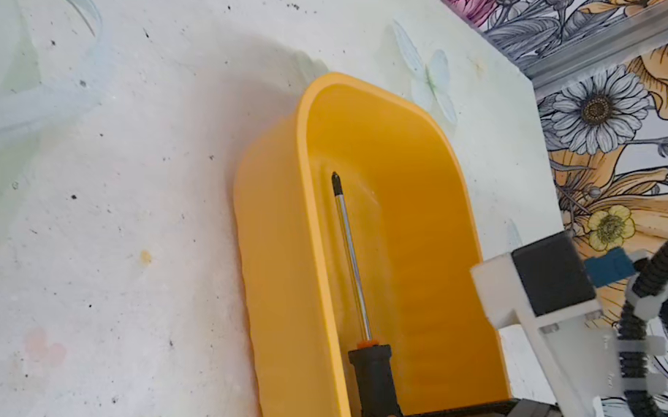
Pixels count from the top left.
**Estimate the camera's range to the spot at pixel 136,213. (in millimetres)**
222

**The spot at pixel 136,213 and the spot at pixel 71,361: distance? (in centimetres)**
7

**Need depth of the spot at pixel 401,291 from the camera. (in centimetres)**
36

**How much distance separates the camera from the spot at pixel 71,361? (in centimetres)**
18

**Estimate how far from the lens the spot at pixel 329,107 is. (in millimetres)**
284

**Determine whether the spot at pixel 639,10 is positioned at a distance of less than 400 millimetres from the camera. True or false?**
false

